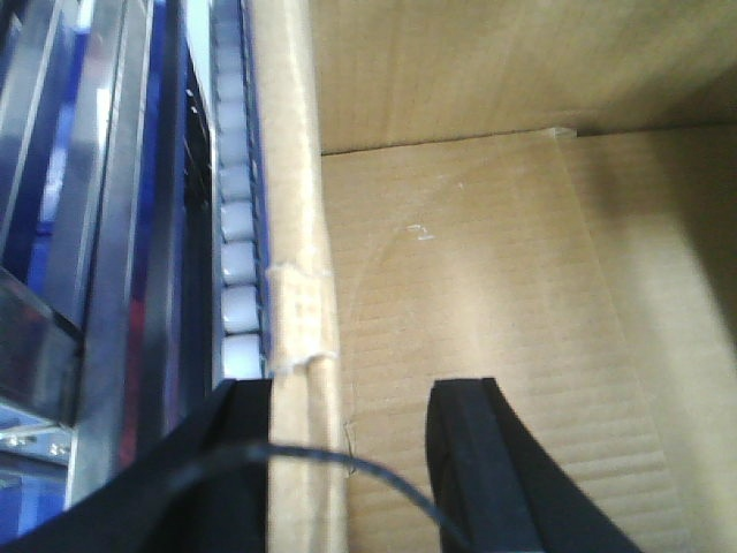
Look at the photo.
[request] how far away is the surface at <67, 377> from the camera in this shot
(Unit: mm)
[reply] Approx. 325 mm
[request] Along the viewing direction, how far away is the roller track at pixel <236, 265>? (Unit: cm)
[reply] Approx. 37 cm
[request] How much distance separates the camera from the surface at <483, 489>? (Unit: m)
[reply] Approx. 0.08 m
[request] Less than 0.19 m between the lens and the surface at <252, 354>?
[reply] No
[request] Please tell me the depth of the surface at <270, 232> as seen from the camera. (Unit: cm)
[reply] Approx. 11 cm
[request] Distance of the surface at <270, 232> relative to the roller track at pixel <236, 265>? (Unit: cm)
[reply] Approx. 27 cm
